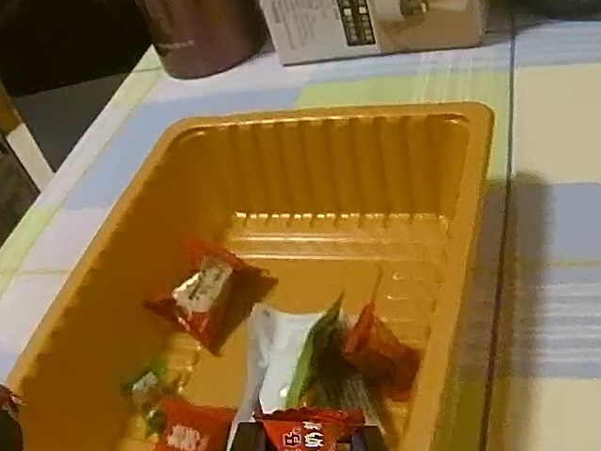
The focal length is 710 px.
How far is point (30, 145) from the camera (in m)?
1.10
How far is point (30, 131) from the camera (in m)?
1.07
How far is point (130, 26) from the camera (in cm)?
87.9
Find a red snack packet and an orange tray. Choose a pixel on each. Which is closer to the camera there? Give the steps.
Red snack packet: at (201, 303), depth ≈ 39.0 cm
Orange tray: at (358, 201), depth ≈ 44.0 cm
Compare the depths: 39.0 < 44.0
Closer: red snack packet
